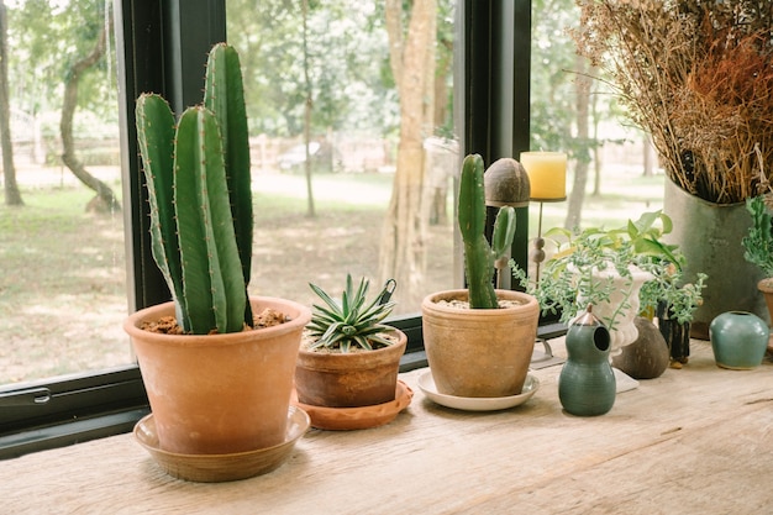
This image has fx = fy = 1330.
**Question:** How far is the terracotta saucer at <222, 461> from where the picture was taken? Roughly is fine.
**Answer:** 153 cm

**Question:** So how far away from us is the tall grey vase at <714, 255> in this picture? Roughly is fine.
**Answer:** 205 cm

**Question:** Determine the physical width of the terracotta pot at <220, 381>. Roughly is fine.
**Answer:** 18 cm

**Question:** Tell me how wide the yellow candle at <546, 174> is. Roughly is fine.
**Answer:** 7 cm

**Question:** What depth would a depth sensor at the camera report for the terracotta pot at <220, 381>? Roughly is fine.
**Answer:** 152 cm

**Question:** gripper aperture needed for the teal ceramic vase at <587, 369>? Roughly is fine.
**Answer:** 7 cm

